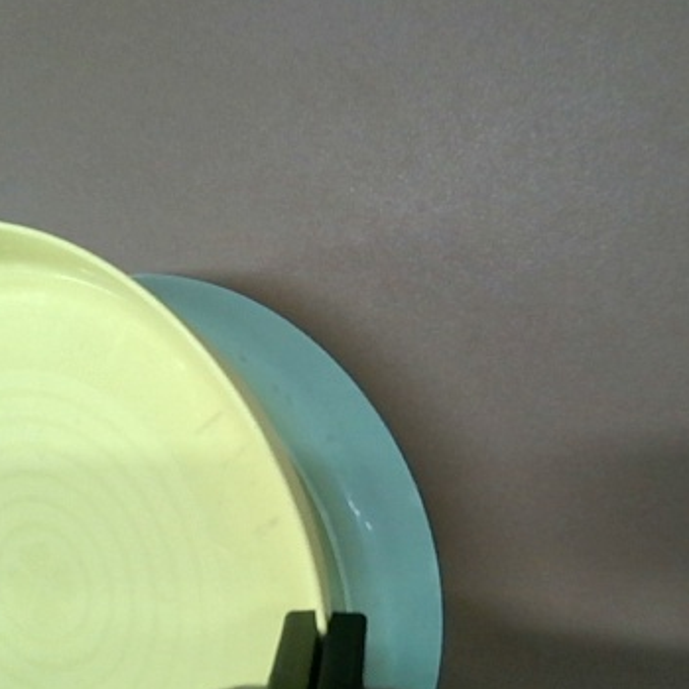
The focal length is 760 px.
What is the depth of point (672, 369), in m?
0.172
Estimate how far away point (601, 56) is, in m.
0.174
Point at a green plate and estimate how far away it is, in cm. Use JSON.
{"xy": [380, 489], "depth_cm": 19.8}
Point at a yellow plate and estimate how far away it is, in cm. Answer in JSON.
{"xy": [24, 522], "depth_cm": 19.6}
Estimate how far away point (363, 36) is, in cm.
19.5
